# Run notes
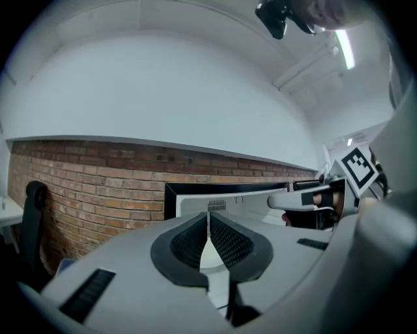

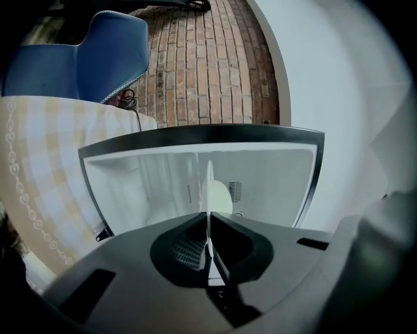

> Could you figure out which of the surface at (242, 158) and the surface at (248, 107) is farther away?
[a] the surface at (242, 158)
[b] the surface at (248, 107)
b
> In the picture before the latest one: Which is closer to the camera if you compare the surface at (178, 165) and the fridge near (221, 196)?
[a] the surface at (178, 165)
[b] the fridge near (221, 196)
b
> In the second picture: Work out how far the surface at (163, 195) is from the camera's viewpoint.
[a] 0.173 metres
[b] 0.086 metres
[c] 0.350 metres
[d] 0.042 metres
c
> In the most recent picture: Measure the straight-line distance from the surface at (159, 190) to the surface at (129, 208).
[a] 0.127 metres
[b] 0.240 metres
a
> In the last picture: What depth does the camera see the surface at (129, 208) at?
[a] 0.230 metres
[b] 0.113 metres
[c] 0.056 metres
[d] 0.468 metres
a
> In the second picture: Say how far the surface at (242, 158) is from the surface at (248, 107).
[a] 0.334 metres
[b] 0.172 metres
a
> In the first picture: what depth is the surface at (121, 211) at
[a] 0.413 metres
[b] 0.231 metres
a
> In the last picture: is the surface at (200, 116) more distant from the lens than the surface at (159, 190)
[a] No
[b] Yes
b
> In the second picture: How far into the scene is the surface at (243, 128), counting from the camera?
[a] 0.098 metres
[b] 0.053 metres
a
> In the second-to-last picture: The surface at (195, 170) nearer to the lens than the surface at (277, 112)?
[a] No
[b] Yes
b
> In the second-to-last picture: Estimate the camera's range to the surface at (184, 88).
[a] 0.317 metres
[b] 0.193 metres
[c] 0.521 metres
c
